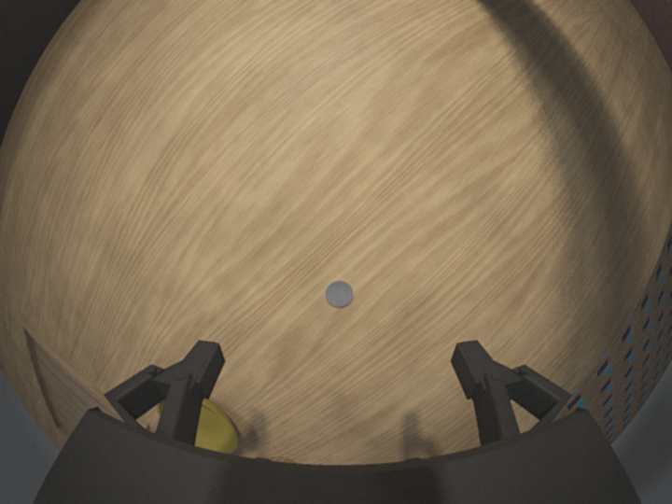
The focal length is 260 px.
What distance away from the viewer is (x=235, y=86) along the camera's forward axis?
0.17 meters

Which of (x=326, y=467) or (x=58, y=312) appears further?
(x=58, y=312)

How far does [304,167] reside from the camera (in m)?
0.18

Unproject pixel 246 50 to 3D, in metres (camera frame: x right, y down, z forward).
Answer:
(-0.072, -0.163, 0.161)

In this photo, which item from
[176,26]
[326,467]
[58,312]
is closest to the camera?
[326,467]

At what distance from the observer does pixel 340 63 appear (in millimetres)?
164

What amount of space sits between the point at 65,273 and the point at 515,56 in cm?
53.6

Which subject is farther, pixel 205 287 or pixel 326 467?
pixel 205 287

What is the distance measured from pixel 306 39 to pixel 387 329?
24.2 centimetres

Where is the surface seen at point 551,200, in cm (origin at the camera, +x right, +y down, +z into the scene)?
(19.6, -4.7, 18.0)

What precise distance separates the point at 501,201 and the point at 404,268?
9.9 cm

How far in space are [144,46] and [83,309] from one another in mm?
295

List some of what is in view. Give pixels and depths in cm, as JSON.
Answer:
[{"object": "bowl", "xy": [213, 428], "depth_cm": 21.7}, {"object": "tray", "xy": [77, 392], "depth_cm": 22.4}, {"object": "coin", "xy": [339, 293], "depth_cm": 19.2}]

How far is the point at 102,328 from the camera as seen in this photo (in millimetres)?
203

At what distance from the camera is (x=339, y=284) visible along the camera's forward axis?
0.19m

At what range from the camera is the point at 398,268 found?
0.19 metres

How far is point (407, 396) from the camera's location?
211 mm

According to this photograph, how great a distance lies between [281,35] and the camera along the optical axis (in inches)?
6.23
